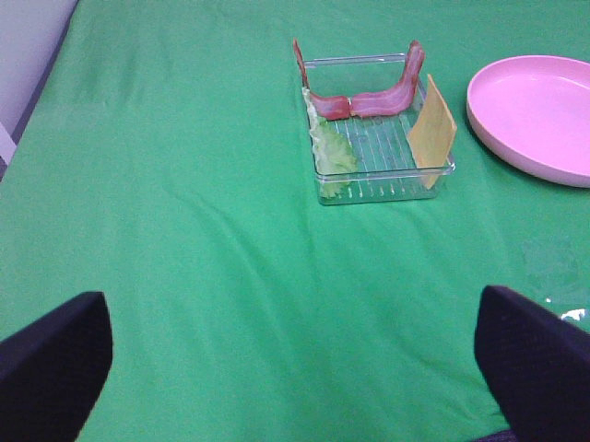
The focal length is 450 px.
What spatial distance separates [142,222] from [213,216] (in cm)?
7.0

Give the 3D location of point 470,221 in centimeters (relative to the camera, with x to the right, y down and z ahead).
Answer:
(17.4, 2.0, 44.8)

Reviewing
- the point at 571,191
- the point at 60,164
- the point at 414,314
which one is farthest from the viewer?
the point at 60,164

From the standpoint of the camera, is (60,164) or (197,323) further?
(60,164)

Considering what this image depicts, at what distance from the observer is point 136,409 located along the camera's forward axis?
0.339 m

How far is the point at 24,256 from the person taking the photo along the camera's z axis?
0.428 m

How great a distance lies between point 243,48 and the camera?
65.2 cm

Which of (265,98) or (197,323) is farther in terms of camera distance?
(265,98)

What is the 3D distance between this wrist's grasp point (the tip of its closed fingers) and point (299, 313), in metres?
0.274

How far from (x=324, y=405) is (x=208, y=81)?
16.82 inches

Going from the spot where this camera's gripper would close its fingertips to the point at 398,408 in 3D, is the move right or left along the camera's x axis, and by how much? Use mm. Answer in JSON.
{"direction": "right", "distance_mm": 78}

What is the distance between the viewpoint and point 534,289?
0.400 metres

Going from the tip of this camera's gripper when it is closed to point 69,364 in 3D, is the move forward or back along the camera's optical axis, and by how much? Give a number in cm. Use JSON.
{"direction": "back", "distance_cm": 2.1}

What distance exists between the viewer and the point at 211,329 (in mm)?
379

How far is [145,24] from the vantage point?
0.697m

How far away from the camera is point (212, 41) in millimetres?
664

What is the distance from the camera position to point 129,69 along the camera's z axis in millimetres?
620

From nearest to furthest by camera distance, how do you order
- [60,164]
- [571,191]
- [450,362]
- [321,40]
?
1. [450,362]
2. [571,191]
3. [60,164]
4. [321,40]

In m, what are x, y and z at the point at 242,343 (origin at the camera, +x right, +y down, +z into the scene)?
(-0.041, 0.116, 0.370)

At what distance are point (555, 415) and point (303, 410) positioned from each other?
275 millimetres

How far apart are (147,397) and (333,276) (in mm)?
178

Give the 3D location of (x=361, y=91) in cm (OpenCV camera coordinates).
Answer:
(8.8, -14.0, 58.2)

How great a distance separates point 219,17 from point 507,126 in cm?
44.9

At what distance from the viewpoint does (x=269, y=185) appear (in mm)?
482

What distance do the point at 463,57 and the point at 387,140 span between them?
20.6 cm

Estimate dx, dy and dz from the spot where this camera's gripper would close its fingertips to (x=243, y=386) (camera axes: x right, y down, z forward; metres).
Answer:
(-0.038, 0.110, 0.228)

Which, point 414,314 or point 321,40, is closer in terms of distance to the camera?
point 414,314
